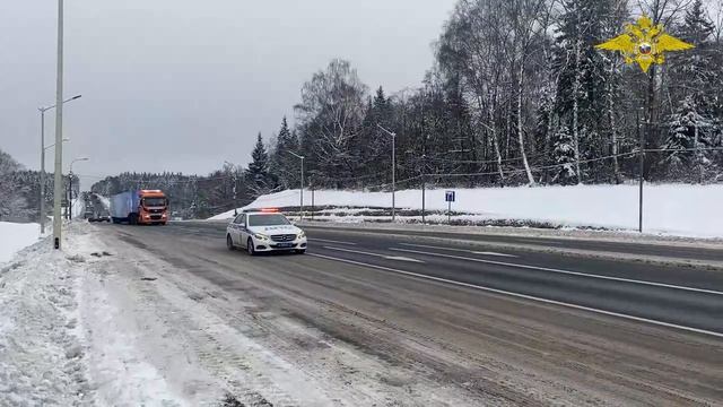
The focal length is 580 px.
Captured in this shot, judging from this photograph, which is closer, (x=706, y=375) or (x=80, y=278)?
(x=706, y=375)

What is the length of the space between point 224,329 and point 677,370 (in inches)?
211

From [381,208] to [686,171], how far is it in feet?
92.4

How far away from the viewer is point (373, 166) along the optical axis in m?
75.1

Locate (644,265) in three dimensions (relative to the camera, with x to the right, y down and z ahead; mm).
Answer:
(7829, 1703, 16000)

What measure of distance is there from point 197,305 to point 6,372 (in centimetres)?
454

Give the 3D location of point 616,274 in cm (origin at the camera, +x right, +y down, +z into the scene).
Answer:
(611, 169, 1387)

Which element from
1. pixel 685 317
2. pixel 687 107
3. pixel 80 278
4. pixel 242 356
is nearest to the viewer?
pixel 242 356

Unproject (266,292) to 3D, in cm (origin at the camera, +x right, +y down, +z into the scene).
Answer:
(-182, 169, 1102)

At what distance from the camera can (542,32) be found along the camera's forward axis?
160 feet

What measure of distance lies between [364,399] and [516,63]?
48387mm

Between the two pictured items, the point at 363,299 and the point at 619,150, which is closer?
the point at 363,299

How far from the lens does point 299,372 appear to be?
575cm

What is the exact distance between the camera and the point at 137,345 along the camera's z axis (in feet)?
22.4

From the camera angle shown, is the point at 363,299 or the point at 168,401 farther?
the point at 363,299

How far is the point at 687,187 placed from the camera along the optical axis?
35.2 metres

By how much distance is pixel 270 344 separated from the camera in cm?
690

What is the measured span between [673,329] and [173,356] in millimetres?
6382

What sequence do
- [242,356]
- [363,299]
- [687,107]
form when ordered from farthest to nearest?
[687,107]
[363,299]
[242,356]

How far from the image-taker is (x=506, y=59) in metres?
49.1

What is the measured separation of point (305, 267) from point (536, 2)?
38.6m

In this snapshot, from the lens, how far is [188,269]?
15008mm

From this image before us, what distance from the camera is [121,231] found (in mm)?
39156
